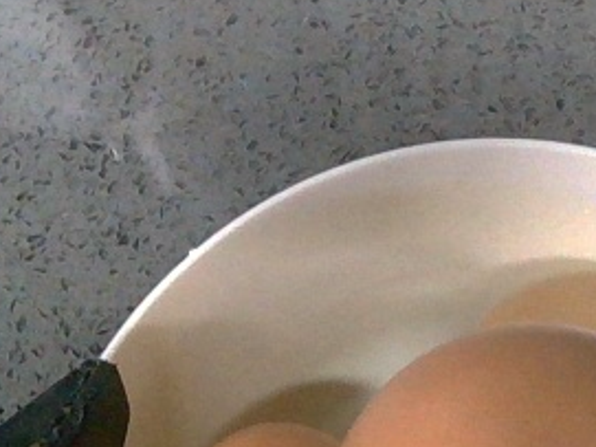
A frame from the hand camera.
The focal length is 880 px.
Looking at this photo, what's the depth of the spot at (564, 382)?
approximately 0.078 m
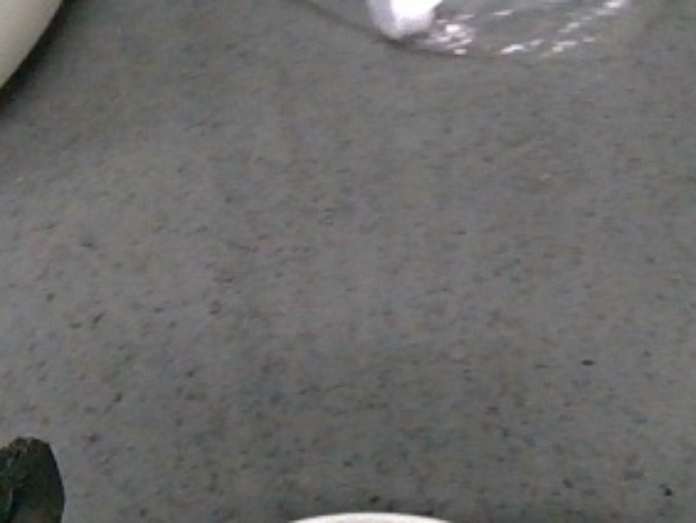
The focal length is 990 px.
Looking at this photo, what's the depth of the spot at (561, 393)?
approximately 0.271 m
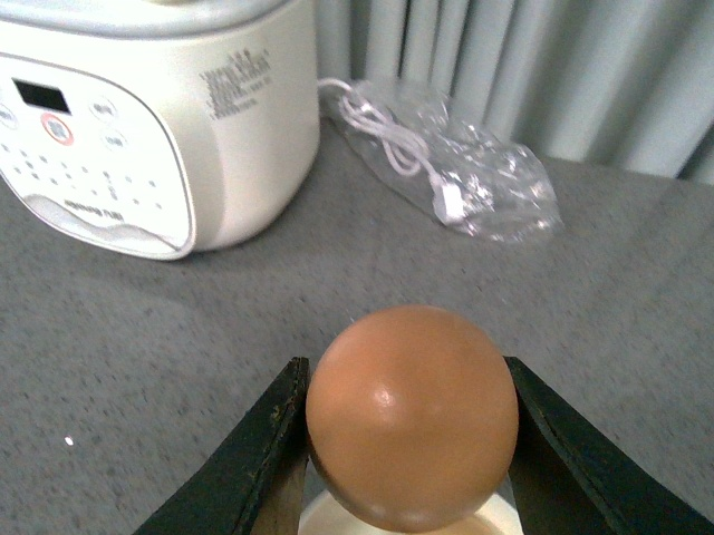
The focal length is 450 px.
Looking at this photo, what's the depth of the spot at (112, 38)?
approximately 0.219 m
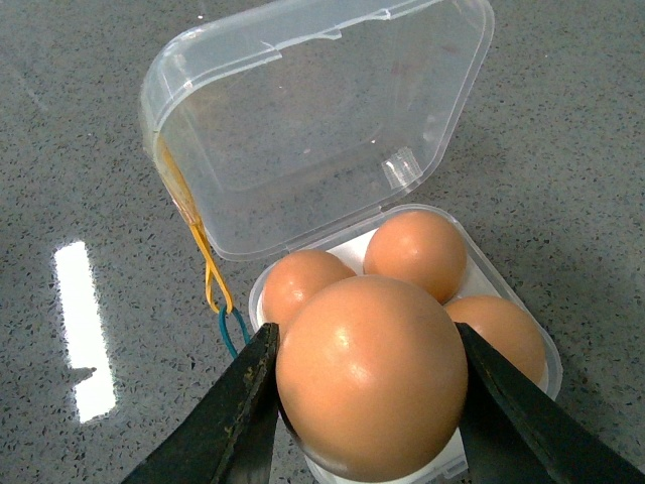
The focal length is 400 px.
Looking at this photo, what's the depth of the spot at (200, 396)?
approximately 0.180 m
